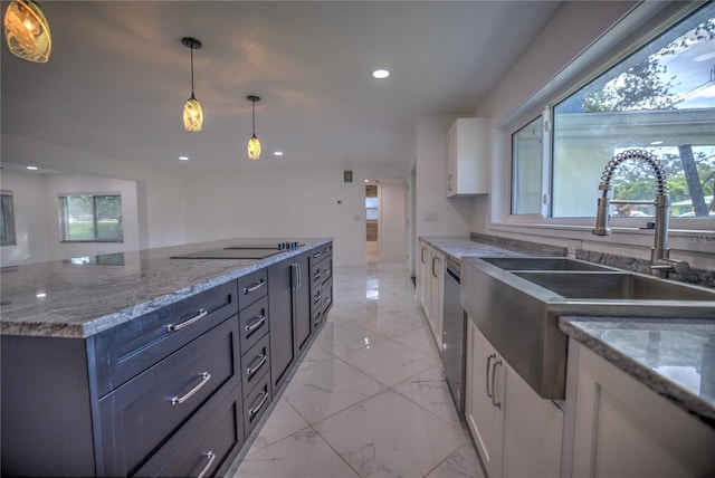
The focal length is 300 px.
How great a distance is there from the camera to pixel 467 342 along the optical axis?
4.84ft

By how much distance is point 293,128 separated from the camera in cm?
399

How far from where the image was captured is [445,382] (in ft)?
6.63

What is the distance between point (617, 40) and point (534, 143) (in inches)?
41.7

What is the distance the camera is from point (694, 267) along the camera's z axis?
0.99 meters

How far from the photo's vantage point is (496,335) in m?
1.03

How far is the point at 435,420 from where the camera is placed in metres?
1.65

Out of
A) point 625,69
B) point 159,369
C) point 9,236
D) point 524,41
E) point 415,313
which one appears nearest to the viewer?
point 159,369

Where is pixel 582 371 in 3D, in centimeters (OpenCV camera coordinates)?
(49, 29, 64)

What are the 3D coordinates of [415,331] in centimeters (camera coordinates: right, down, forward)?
(57, 91, 293)

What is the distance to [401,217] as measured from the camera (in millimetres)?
7992

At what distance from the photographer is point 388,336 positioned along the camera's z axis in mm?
2809

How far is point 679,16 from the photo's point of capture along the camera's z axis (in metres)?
1.15

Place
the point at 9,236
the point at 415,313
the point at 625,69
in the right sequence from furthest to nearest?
the point at 9,236, the point at 415,313, the point at 625,69

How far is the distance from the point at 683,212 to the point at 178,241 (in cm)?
850

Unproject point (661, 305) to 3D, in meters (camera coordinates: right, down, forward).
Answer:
(0.72, 0.16, 0.70)

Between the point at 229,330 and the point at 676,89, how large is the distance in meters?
2.06

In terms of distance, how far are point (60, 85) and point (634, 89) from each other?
4.21 metres

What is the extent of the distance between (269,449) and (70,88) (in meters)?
3.49

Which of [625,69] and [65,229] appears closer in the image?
[625,69]

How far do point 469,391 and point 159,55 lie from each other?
298 cm

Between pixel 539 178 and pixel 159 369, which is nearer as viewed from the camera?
pixel 159 369
